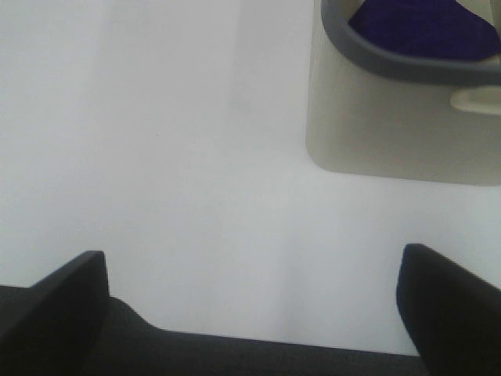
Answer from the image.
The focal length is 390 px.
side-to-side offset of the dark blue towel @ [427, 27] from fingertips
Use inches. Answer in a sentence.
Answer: The left/right gap between the gripper fingers and the dark blue towel @ [427, 27] measures 8.4 in right.
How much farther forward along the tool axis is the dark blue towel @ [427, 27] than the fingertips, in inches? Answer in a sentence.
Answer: The forward distance from the fingertips along the gripper's pointing direction to the dark blue towel @ [427, 27] is 15.3 in.
